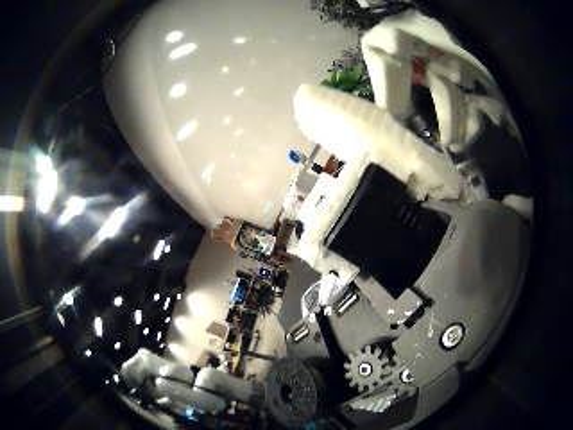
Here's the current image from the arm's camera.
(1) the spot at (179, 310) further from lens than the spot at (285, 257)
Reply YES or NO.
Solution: YES.
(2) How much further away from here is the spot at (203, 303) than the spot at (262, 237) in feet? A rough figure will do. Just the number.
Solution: 11
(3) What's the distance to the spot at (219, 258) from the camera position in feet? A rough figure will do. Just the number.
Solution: 19
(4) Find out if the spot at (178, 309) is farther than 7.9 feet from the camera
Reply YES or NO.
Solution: YES.
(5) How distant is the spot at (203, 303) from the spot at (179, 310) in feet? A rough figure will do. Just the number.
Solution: 4
